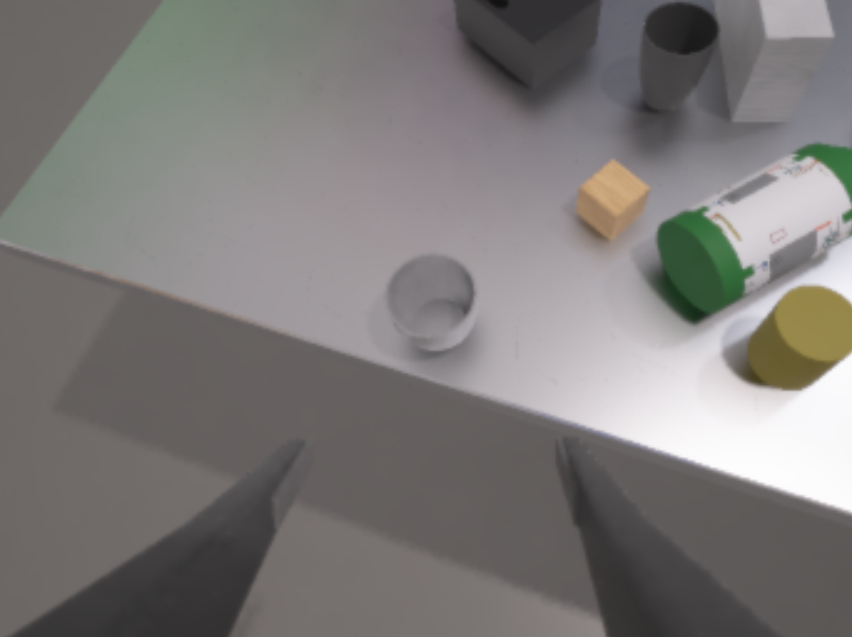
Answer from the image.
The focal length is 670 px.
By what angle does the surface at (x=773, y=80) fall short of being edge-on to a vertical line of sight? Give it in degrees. 0
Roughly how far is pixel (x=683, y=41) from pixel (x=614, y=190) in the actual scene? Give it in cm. 14.5
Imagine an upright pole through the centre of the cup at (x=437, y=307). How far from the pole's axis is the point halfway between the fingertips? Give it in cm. 14.0
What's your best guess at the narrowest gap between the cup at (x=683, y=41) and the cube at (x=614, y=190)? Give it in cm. 7.3
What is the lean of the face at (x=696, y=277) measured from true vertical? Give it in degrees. 0
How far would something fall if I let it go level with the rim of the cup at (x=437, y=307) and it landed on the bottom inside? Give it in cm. 4.5
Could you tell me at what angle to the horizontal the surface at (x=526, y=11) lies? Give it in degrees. 0
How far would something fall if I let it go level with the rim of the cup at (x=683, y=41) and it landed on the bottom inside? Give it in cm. 6.6
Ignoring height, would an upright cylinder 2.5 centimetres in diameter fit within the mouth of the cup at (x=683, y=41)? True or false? true
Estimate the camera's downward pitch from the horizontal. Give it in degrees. 66
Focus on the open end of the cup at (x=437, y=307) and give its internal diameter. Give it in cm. 5.4
